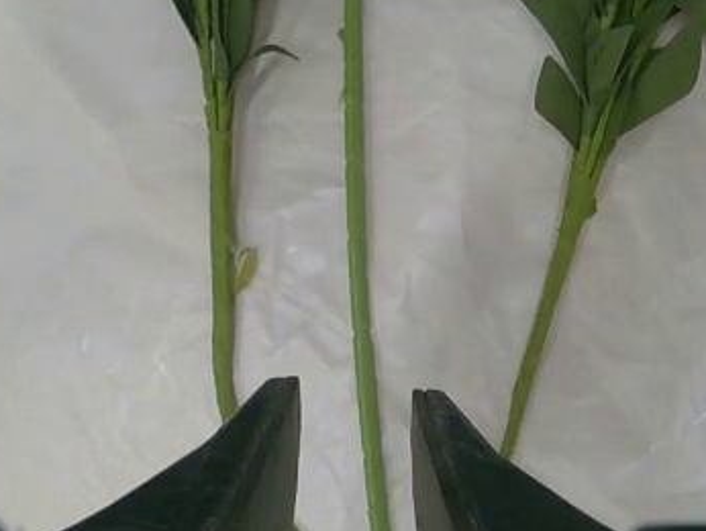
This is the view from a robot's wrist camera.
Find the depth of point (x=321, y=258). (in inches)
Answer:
Point (x=321, y=258) sits about 9.9 in away.
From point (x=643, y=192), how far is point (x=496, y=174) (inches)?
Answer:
Best guess: 1.7 in.
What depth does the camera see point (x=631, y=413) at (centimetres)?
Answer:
The camera is 22.9 cm from point (x=631, y=413).
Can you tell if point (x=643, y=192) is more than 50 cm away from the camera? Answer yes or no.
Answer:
no
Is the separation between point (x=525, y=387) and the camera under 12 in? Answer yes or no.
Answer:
yes
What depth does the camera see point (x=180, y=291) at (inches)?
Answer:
I'd say 10.3 in.
